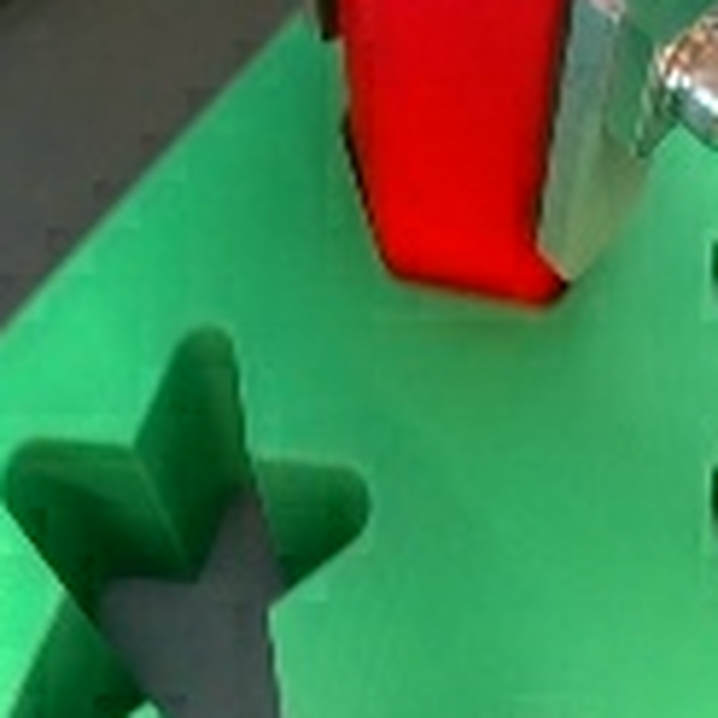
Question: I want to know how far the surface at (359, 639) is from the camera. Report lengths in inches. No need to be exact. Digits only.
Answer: 5

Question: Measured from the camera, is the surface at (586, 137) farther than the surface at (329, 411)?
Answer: No.

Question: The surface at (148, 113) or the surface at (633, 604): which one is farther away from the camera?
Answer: surface at (148, 113)

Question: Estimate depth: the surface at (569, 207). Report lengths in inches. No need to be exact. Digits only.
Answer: 5

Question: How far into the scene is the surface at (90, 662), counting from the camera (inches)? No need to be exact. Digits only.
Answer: 6

